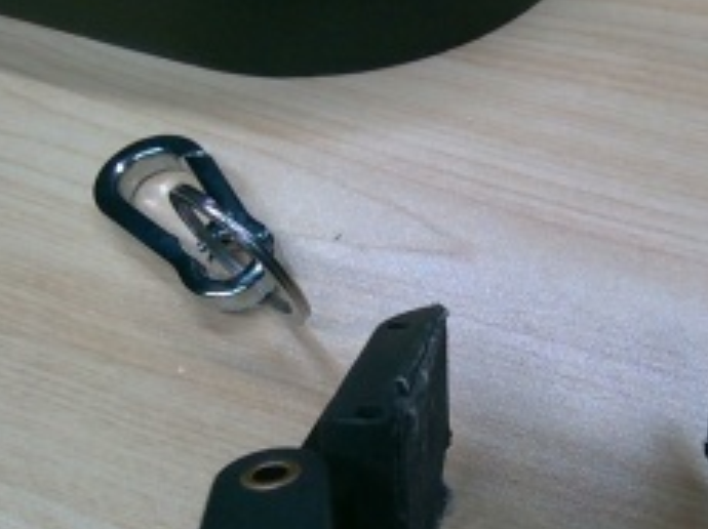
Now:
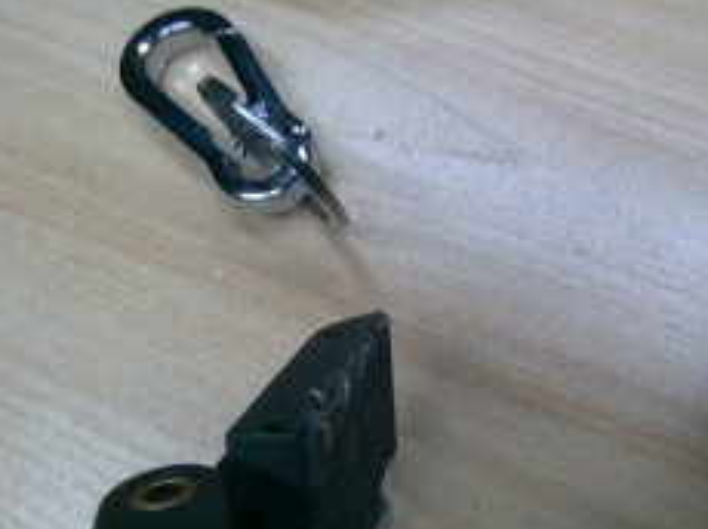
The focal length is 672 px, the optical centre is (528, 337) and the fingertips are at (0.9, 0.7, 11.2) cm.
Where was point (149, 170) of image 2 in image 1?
[117, 279]
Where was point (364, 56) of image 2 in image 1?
[323, 171]
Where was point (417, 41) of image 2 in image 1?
[370, 156]
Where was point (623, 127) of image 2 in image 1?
[561, 220]
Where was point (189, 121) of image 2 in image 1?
[158, 231]
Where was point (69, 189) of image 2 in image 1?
[37, 300]
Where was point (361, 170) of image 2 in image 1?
[321, 269]
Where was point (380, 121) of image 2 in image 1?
[338, 225]
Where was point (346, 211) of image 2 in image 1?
[309, 303]
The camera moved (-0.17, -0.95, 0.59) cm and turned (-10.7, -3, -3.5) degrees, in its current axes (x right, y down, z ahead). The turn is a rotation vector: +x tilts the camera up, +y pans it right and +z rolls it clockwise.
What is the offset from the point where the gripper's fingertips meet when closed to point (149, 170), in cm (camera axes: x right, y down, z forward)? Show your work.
In image 1: (117, 279)
Lens distortion: small
With the camera's turn undone = (117, 279) rotated by (10.7, 3, 3.5) degrees = (158, 128)
Disparity in y = 128 - 170 = -42 px
Pixels from centre = 128 - 337 = -209 px
Depth = (focal length * move down - pixels from centre * move ahead) / disparity = (672 * (-0.95) - (-209) * 0.59) / (-42) = (-638.4 - (-123.31)) / (-42) = -515.09 / (-42) = 12.3 cm
Right of the camera = (x - centre x) * depth / focal length = (149 - 528) * 12.3 / 672 = -6.9 cm
Down from the camera = (y - centre y) * depth / focal length = (170 - 337) * 12.3 / 672 = -3.1 cm
Offset = (right, down, depth) - fingertips = (-6.9, -3.1, 12.3) - (0.9, 0.7, 11.2) = (-7.8, -3.8, 1.1) cm
Between the fingers? no
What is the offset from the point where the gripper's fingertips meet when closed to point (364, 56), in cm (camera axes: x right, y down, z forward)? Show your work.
In image 1: (323, 171)
Lens distortion: small
With the camera's turn undone = (323, 171) rotated by (10.7, 3, 3.5) degrees = (363, 21)
Disparity in y = 21 - 56 = -35 px
Pixels from centre = 21 - 337 = -316 px
Depth = (focal length * move down - pixels from centre * move ahead) / disparity = (672 * (-0.95) - (-316) * 0.59) / (-35) = (-638.4 - (-186.44)) / (-35) = -451.96 / (-35) = 12.9 cm
Right of the camera = (x - centre x) * depth / focal length = (364 - 528) * 12.9 / 672 = -3.1 cm
Down from the camera = (y - centre y) * depth / focal length = (56 - 337) * 12.9 / 672 = -5.4 cm
Offset = (right, down, depth) - fingertips = (-3.1, -5.4, 12.9) - (0.9, 0.7, 11.2) = (-4.0, -6.1, 1.7) cm
Between the fingers? no
